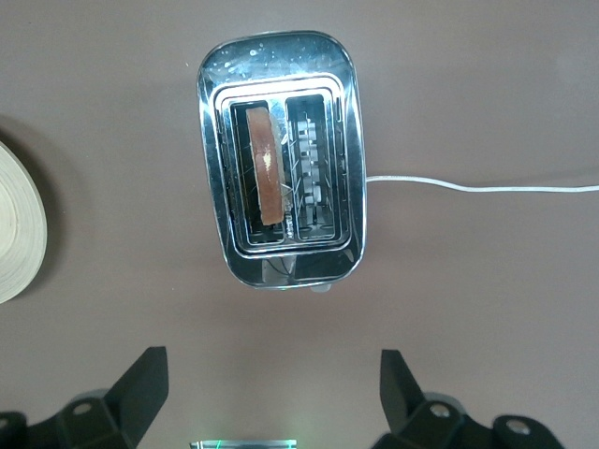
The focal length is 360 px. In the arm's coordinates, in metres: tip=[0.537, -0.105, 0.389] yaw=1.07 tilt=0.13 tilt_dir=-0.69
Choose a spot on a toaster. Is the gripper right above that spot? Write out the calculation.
Toaster: pixel (281, 159)
Spot straight below the gripper: (294, 234)
Error right in the image ≈ -0.010 m
Error up in the image ≈ 0.077 m
Image right, in the arm's axes = (cos(yaw), sin(yaw)) = (cos(1.07), sin(1.07)) = (0.480, 0.877)
Image up, in the arm's axes = (-sin(yaw), cos(yaw)) = (-0.877, 0.480)
Move = error right × image right + error up × image up = -0.010 × (0.480, 0.877) + 0.077 × (-0.877, 0.480) = (-0.072, 0.028) m
New position = tip + move = (0.537, -0.105) + (-0.072, 0.028) = (0.465, -0.077) m
Length of the move = √((-0.072)² + 0.028²) = 0.077 m
Lined up (within 0.02 m)? 0.077 ≥ 0.02, so no
